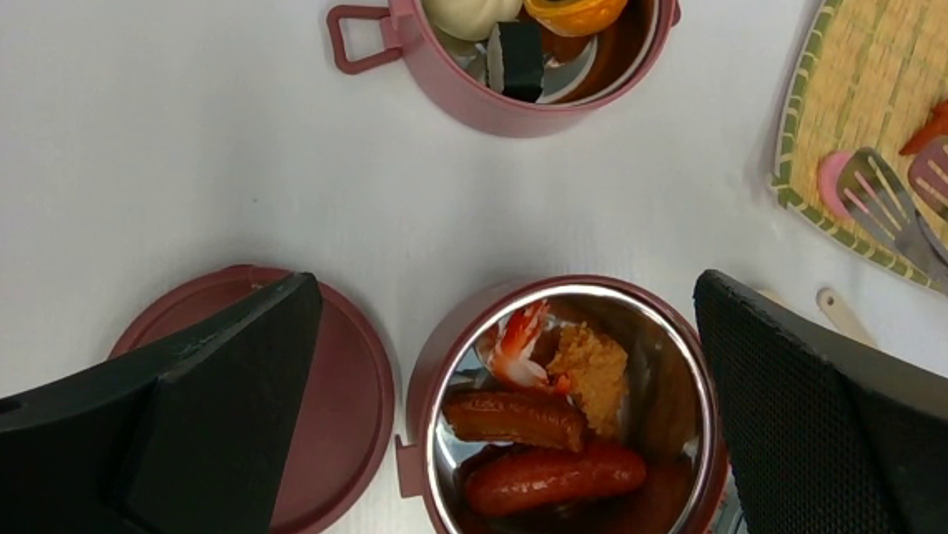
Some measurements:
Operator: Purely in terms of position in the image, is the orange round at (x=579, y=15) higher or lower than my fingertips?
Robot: higher
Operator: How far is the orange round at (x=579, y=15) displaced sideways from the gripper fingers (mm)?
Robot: 41 to the right
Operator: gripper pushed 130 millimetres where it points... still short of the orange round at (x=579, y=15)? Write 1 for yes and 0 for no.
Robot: 1
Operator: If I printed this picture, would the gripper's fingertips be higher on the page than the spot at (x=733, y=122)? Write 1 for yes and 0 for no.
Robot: 0
